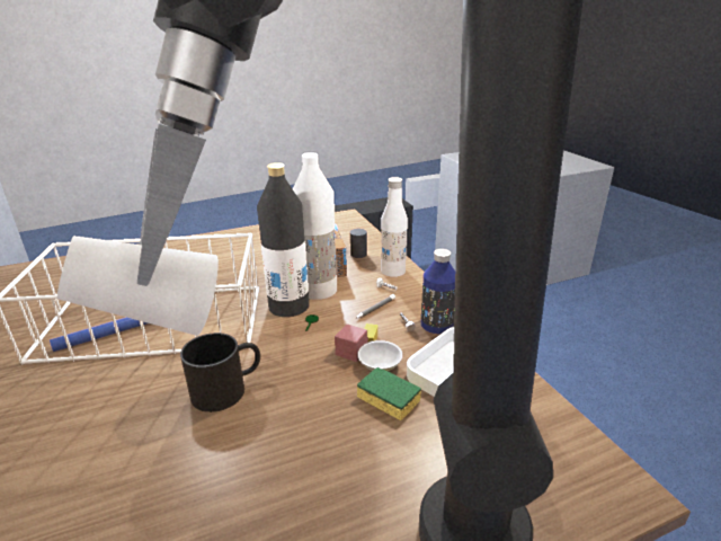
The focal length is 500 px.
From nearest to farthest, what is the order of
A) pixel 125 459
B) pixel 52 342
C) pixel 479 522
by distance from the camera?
pixel 479 522 < pixel 125 459 < pixel 52 342

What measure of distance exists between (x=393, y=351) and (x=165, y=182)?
24.07 inches

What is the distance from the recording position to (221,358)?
861 mm

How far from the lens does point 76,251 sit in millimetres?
393

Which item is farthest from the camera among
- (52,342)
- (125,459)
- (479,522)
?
(52,342)

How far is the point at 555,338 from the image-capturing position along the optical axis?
2.254m

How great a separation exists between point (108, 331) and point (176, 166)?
2.379ft

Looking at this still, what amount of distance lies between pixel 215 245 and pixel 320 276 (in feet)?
1.397

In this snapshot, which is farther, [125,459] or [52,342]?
[52,342]

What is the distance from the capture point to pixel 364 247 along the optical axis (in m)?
1.274

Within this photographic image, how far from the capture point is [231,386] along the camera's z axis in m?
0.800

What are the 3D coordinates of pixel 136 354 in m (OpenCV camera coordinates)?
(-0.417, 0.157, 0.930)

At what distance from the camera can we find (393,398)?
786 mm

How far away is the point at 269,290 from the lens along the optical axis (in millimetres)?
1028

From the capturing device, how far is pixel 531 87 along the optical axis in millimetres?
329

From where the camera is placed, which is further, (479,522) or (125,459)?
(125,459)

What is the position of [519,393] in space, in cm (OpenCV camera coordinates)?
(14.7, 11.4, 46.0)

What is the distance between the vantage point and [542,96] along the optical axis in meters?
0.332

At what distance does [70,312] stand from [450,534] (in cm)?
90.4

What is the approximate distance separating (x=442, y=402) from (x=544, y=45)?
0.370 meters

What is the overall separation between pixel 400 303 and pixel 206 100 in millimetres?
765

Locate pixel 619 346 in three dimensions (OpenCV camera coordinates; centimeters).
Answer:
(114.3, 33.7, 219.6)
